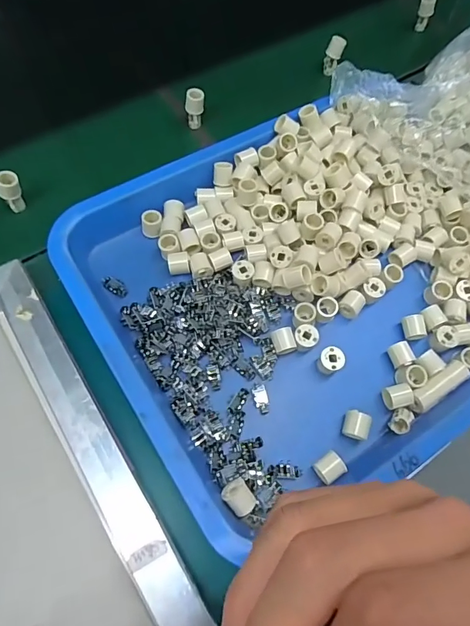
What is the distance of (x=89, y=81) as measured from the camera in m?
1.079

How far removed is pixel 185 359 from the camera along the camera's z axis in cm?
36.7

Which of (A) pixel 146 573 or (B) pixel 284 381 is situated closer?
(A) pixel 146 573

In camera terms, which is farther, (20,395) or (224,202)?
(224,202)

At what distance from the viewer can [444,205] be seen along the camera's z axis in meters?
0.427

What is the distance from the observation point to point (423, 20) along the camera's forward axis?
2.001 feet

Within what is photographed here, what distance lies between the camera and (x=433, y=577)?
0.112 metres

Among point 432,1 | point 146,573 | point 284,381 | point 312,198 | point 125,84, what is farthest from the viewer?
point 125,84

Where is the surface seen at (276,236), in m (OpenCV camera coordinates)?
(0.039, -0.072, 0.406)

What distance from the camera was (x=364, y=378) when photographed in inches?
14.74

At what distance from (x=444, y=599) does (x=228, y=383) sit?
0.260 m

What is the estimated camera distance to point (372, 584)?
111 millimetres

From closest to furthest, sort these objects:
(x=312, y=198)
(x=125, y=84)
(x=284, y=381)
(x=284, y=381), (x=312, y=198), (x=125, y=84)

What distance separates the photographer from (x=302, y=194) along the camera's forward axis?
41.3cm

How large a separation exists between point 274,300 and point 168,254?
0.345 feet

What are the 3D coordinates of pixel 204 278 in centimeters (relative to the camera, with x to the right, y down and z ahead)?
(-2.9, -3.2, 39.8)

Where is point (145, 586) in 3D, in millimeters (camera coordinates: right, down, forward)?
(-58, 180, 283)

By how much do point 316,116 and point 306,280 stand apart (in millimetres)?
191

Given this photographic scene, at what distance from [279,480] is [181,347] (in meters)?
0.133

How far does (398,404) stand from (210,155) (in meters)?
0.292

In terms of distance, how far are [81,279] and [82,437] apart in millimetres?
128

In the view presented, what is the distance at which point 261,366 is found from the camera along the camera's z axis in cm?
36.8

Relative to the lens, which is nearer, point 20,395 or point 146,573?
point 146,573
